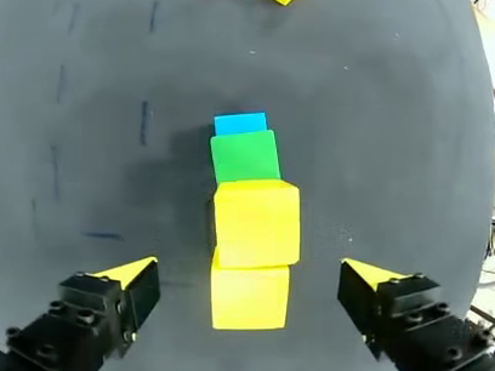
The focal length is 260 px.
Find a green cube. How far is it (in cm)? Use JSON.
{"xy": [243, 157], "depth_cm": 11.9}
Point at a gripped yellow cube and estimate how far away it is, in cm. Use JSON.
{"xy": [249, 297], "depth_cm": 9.3}
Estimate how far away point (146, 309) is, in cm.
9.0
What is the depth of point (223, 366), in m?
0.18
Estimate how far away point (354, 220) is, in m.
0.19
